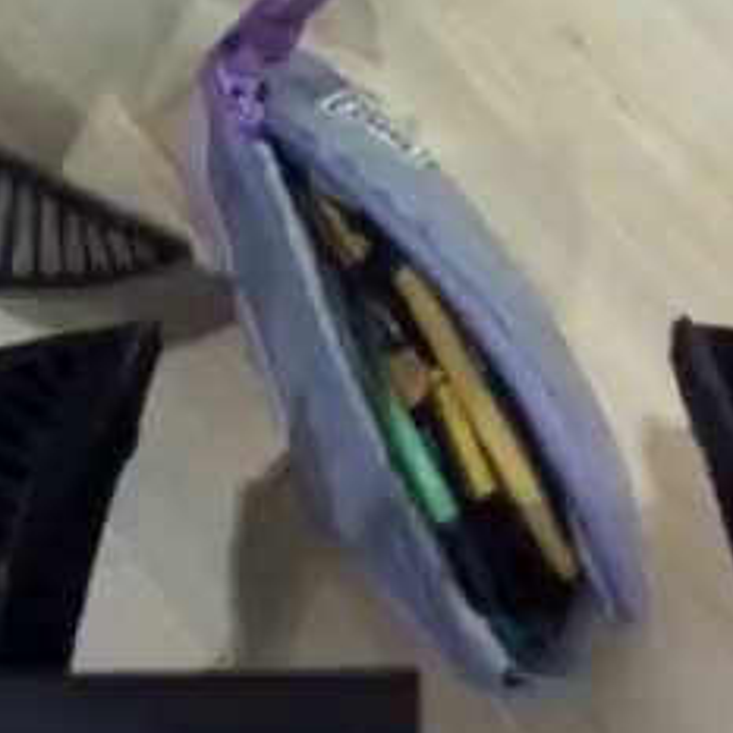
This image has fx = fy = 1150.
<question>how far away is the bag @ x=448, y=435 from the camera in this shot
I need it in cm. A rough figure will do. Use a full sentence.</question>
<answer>Seen from the camera, the bag @ x=448, y=435 lies at a depth of 36cm.</answer>
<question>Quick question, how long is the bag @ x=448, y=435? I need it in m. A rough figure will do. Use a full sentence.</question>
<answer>The estimated length of the bag @ x=448, y=435 is 0.20m.</answer>
